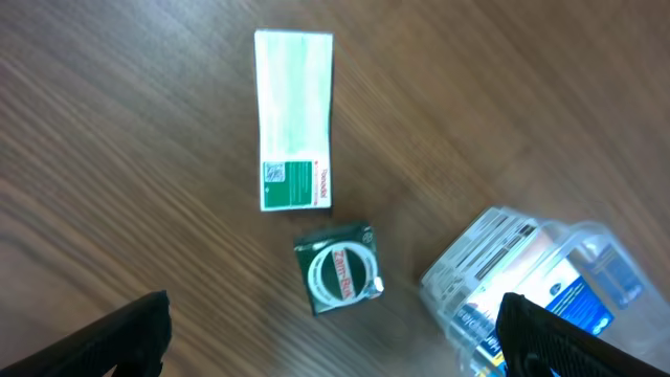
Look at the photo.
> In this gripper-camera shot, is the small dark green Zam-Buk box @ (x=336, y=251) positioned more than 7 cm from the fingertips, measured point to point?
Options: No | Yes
Yes
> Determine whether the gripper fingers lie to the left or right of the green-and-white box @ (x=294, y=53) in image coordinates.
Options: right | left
right
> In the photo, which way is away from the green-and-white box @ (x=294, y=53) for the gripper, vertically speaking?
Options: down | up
down
